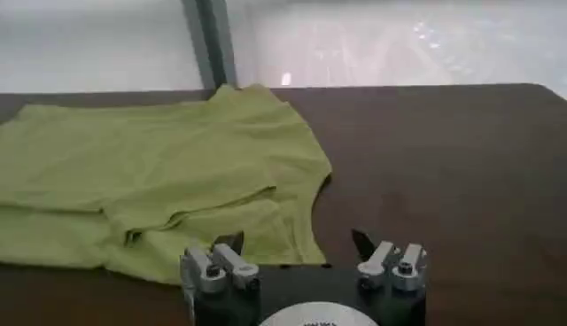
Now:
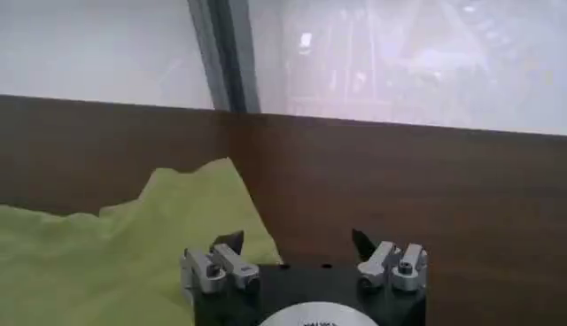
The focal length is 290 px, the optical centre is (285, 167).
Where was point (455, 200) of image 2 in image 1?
[354, 103]
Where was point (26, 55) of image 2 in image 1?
[53, 52]
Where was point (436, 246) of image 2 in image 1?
[338, 120]
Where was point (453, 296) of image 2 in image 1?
[342, 135]
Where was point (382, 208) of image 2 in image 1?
[310, 108]
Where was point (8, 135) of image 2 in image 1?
[56, 94]
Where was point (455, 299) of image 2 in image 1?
[344, 136]
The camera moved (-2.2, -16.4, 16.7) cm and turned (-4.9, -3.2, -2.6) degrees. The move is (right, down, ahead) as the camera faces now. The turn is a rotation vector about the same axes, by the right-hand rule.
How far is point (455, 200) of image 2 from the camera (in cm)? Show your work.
In image 1: (354, 103)
Lens distortion: small
Corrected for the turn = (354, 103) rotated by (4.9, 3.2, 2.6) degrees = (377, 79)
Parallax in y = 79 - 200 = -121 px
Pixels from centre = 79 - 167 = -88 px
Depth = (focal length * move down - pixels from centre * move ahead) / parallax = (290 * (-16.4) - (-88) * 16.7) / (-121) = (-4756 - (-1469.6)) / (-121) = -3286.4 / (-121) = 27.2 cm
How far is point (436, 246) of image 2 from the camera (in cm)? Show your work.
In image 1: (338, 120)
Lens distortion: small
Corrected for the turn = (338, 120) rotated by (4.9, 3.2, 2.6) degrees = (359, 96)
Parallax in y = 96 - 246 = -150 px
Pixels from centre = 96 - 167 = -71 px
Depth = (focal length * move down - pixels from centre * move ahead) / parallax = (290 * (-16.4) - (-71) * 16.7) / (-150) = (-4756 - (-1185.7)) / (-150) = -3570.3 / (-150) = 23.8 cm
